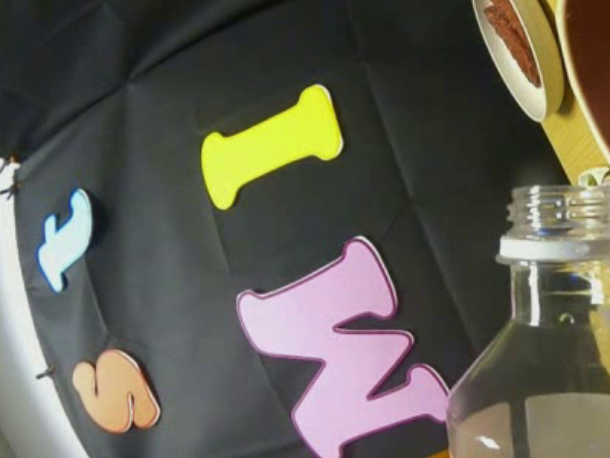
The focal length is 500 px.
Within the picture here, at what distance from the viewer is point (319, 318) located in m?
0.790

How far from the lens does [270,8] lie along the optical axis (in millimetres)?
968

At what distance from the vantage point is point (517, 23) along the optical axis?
1.452 feet

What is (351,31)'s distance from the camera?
86.9 centimetres

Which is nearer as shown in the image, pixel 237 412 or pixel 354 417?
pixel 354 417

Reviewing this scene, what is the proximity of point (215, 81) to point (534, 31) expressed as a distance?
70.7cm

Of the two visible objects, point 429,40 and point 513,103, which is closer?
point 513,103

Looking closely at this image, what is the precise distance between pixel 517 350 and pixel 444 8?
2.850 ft

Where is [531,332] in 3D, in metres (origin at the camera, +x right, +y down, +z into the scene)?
(0.050, 0.027, 0.103)

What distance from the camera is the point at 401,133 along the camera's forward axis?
30.81 inches

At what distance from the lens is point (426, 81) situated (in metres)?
0.785

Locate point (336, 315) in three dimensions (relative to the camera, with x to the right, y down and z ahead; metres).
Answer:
(0.045, 0.150, 0.778)

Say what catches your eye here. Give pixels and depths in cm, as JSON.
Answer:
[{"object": "bottle", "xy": [568, 445], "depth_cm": 8.5}]

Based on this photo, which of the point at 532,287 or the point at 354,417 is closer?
the point at 532,287

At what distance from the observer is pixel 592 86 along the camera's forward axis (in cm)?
13.7

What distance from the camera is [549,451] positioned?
0.086 metres

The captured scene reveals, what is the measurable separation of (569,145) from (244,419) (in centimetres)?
72.5

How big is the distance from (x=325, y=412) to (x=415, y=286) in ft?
0.921
